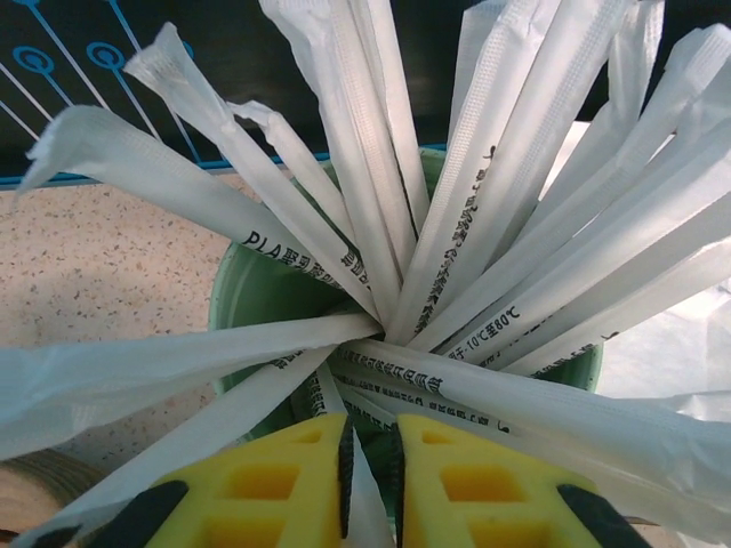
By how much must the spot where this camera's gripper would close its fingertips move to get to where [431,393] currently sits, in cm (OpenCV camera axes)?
(1.7, -0.1, 3.2)

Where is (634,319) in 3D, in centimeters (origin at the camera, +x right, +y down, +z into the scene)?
(6.1, 1.0, 9.9)

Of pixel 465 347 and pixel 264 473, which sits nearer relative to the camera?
pixel 264 473

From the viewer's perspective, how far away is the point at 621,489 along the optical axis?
76 millimetres

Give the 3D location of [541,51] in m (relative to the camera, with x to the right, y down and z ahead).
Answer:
(0.038, -0.047, 0.094)

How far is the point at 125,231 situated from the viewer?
0.29 m

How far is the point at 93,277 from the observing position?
28.2 centimetres

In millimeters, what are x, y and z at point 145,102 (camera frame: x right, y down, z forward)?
(-133, -103, 266)

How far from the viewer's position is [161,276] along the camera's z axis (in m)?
0.28

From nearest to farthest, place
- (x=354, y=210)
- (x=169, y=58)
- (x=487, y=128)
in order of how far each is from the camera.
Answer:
(x=169, y=58), (x=487, y=128), (x=354, y=210)

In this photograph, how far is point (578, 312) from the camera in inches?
4.24

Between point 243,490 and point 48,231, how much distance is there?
0.30m

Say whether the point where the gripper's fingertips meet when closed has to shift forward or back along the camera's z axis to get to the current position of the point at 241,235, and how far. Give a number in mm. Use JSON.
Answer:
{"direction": "forward", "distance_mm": 24}

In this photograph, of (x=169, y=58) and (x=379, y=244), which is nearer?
(x=169, y=58)

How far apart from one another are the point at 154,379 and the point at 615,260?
9.6 cm

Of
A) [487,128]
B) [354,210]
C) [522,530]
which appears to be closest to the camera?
[522,530]

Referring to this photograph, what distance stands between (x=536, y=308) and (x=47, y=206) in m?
0.32

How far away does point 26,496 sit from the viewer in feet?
0.52

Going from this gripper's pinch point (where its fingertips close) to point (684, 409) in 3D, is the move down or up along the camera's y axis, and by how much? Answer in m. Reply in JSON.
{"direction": "down", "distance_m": 0.033}

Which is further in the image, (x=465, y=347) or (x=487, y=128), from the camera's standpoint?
(x=465, y=347)

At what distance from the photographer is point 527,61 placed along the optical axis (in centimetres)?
9.6

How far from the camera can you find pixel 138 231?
0.963ft

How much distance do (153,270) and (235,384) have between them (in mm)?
203

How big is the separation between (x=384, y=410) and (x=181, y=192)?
0.09 meters

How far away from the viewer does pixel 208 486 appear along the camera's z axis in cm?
6.3

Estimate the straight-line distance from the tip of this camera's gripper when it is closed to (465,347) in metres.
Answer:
0.05

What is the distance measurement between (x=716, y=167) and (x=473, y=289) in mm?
66
